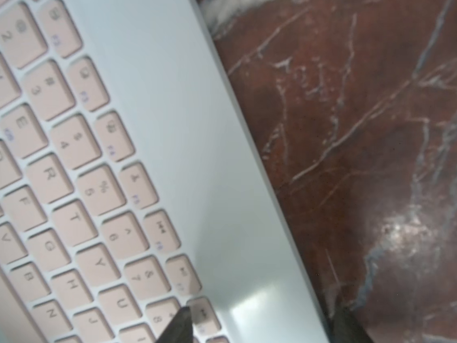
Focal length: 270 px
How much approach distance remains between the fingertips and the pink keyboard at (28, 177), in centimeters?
2.3 cm more.
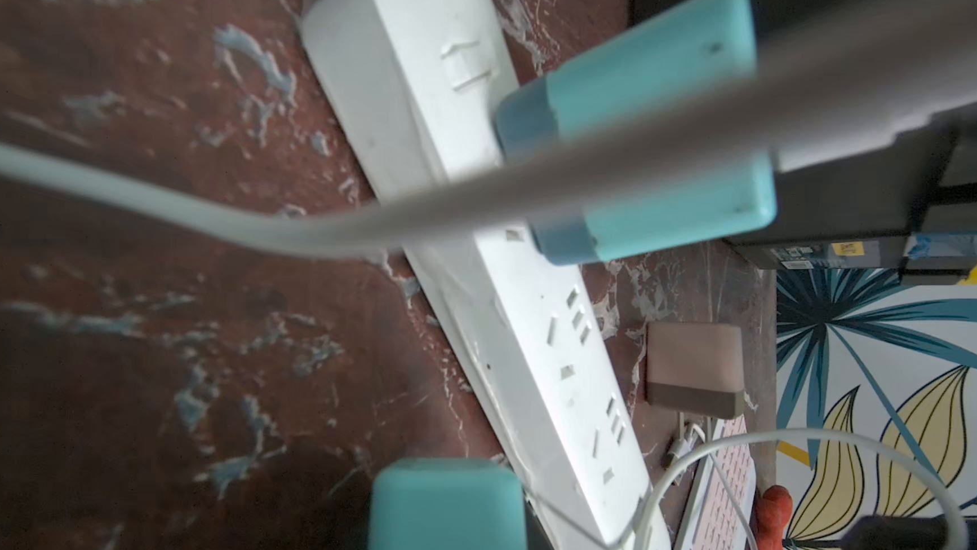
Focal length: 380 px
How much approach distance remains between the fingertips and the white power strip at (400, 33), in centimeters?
2.3 cm more.
